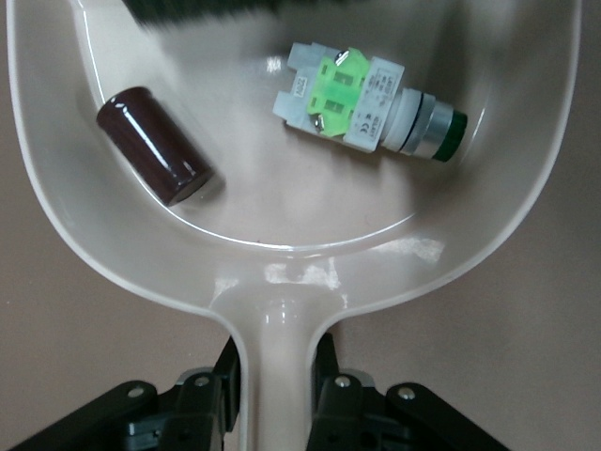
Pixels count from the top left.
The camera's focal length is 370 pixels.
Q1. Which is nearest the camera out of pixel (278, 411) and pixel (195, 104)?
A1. pixel (278, 411)

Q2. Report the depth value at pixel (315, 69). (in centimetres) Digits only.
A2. 17.8

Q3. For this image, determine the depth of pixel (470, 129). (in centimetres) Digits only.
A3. 18.5

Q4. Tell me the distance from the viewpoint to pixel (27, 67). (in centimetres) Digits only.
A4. 16.2

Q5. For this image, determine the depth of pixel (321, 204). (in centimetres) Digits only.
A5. 19.7

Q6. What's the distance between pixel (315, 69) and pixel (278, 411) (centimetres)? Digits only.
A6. 15.4

